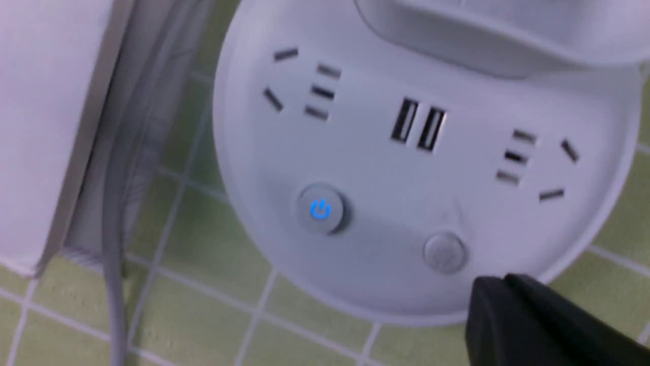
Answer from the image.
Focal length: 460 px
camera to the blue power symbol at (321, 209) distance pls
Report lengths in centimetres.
14.7
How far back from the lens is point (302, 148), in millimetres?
147
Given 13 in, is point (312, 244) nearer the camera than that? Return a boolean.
True
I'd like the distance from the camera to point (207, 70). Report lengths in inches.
6.9
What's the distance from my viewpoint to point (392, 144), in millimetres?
144
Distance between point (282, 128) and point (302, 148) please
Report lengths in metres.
0.009
